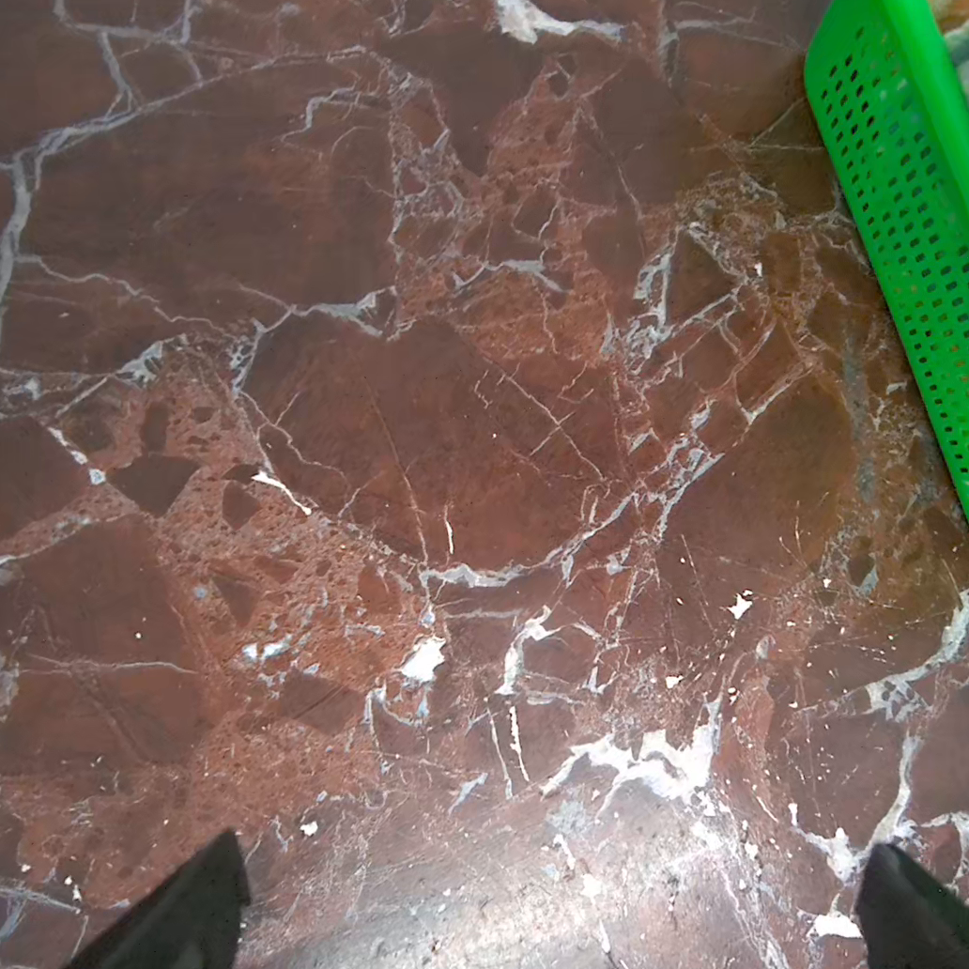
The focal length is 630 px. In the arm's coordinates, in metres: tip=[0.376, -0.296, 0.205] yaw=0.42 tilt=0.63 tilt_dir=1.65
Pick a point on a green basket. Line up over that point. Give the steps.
Green basket: pixel (918, 253)
Going straight down, the gripper lands at: (439, 701)
Offset right in the picture ~ 0.219 m
Offset up in the picture ~ 0.194 m
Picture right, in the arm's axes = (cos(yaw), sin(yaw)) = (cos(0.42), sin(0.42)) = (0.913, 0.408)
Picture up, in the arm's axes = (-sin(yaw), cos(yaw)) = (-0.408, 0.913)
Move = offset right * picture right + offset up * picture up = 0.219 * (0.913, 0.408) + 0.194 * (-0.408, 0.913) = (0.121, 0.266) m
New position = tip + move = (0.376, -0.296) + (0.121, 0.266) = (0.497, -0.030) m
Distance to move = sqrt(0.121**2 + 0.266**2) = 0.292 m
Lined up before moving (within 0.02 m)? 0.292 >= 0.02, so no
